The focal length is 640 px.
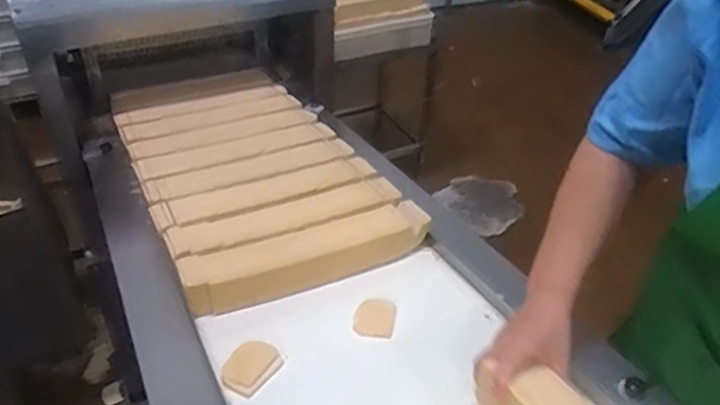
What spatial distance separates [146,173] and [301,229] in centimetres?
36.5

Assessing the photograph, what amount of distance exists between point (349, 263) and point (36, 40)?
2.637 ft

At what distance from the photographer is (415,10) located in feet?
7.773

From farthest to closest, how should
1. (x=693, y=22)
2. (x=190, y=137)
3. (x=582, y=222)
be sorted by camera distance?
(x=190, y=137) → (x=582, y=222) → (x=693, y=22)

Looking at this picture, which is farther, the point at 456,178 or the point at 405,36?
the point at 456,178

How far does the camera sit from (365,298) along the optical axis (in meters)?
0.939

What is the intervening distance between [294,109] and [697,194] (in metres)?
0.927

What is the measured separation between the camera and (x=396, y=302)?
3.070 feet

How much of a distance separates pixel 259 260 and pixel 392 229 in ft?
0.691

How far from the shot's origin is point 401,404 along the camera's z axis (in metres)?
0.784

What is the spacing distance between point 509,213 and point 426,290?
1.692m

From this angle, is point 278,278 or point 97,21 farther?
point 97,21

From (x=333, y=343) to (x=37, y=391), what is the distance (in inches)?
54.59

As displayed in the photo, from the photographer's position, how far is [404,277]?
0.985 meters

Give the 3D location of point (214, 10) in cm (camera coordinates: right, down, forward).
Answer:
(-30.8, -40.8, 136.5)

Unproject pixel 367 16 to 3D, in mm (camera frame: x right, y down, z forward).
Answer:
(25, -633, 2194)

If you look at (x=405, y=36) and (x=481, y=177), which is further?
(x=481, y=177)

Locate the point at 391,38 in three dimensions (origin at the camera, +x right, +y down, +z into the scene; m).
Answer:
(0.112, -0.587, 2.310)

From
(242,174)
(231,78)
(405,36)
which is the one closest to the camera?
(242,174)

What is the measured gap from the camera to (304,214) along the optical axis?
1.050m

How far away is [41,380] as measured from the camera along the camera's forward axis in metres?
1.876

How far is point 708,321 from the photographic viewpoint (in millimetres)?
686

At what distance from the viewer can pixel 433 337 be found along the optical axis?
0.866m
